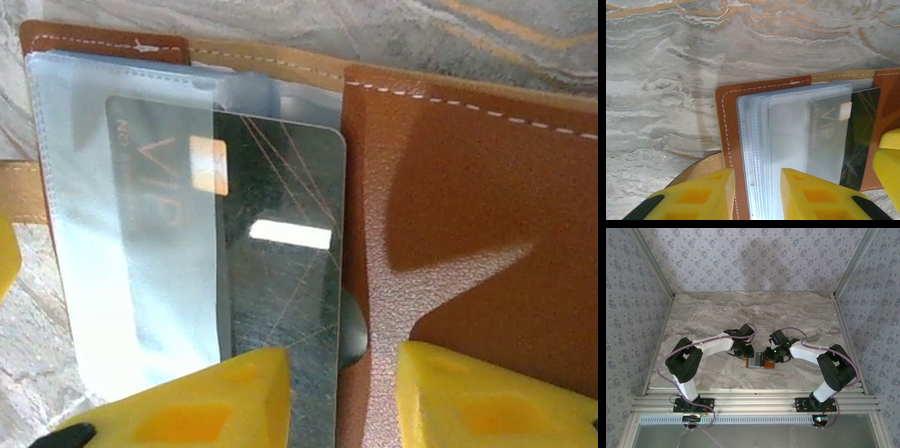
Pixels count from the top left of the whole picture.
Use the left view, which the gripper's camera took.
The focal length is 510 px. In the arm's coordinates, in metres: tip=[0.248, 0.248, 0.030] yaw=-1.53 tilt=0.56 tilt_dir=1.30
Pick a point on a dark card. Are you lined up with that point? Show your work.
Dark card: at (285, 217)
Going straight down, the gripper lands at: (357, 354)
Gap right in the picture ≈ -0.012 m
Gap up in the picture ≈ 0.028 m
Picture right, in the arm's axes = (cos(yaw), sin(yaw)) = (cos(-1.53), sin(-1.53)) = (0.041, -0.999)
Picture up, in the arm's axes = (-sin(yaw), cos(yaw)) = (0.999, 0.041)
Move = gap right × picture right + gap up × picture up = -0.012 × (0.041, -0.999) + 0.028 × (0.999, 0.041) = (0.027, 0.013) m
Goal = tip + move = (0.248, 0.248) + (0.027, 0.013) = (0.275, 0.261) m
Length of the move = √(0.027² + 0.013²) = 0.030 m
Lined up (within 0.02 m)? 0.030 ≥ 0.02, so no
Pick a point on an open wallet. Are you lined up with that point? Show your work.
Open wallet: at (545, 228)
Going straight down, the gripper lands at: (357, 354)
Gap right in the picture ≈ 0.031 m
Gap up in the picture ≈ 0.032 m
Picture right, in the arm's axes = (cos(yaw), sin(yaw)) = (cos(-1.53), sin(-1.53)) = (0.041, -0.999)
Picture up, in the arm's axes = (-sin(yaw), cos(yaw)) = (0.999, 0.041)
Move = gap right × picture right + gap up × picture up = 0.031 × (0.041, -0.999) + 0.032 × (0.999, 0.041) = (0.033, -0.030) m
Goal = tip + move = (0.248, 0.248) + (0.033, -0.030) = (0.281, 0.218) m
Length of the move = √(0.033² + (-0.030)²) = 0.045 m
Lined up (within 0.02 m)? 0.045 ≥ 0.02, so no
